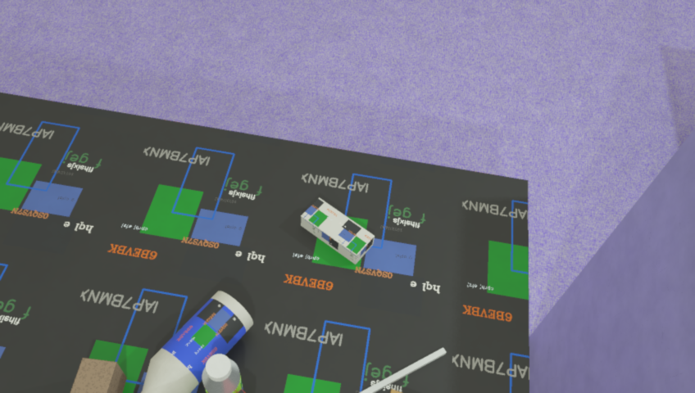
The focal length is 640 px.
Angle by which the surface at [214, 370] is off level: 0°
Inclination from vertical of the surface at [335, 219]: 90°
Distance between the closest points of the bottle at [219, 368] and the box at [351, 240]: 25 centimetres
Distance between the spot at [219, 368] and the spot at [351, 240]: 30 centimetres
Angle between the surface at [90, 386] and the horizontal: 0°
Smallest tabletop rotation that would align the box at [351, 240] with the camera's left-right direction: 38°
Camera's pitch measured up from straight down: 35°
